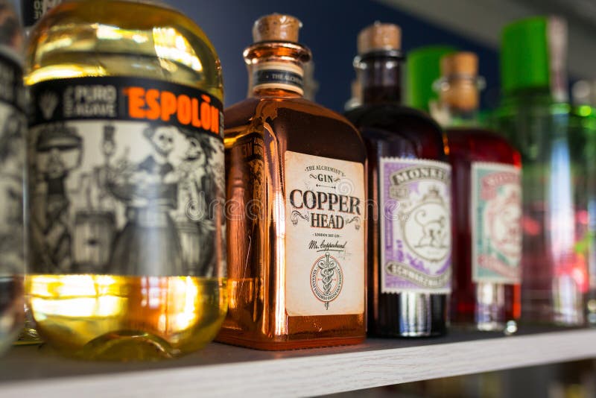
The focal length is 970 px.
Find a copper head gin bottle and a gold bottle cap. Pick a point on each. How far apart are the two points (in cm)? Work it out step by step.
Copper head gin bottle: at (292, 208), depth ~ 55.9 cm
Gold bottle cap: at (460, 80), depth ~ 71.8 cm
Gap across the image ~ 15.4 cm
Depth gap = 71.8 - 55.9 = 15.9 cm
Straight-line distance = sqrt(gap across the image**2 + depth gap**2) = sqrt(15.4**2 + 15.9**2) = 22.1 cm
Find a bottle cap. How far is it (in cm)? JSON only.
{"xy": [525, 54], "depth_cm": 80.3}
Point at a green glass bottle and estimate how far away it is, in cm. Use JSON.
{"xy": [544, 168], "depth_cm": 77.7}
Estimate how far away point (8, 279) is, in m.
0.478
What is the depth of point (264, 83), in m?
0.592
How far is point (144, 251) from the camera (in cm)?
50.0
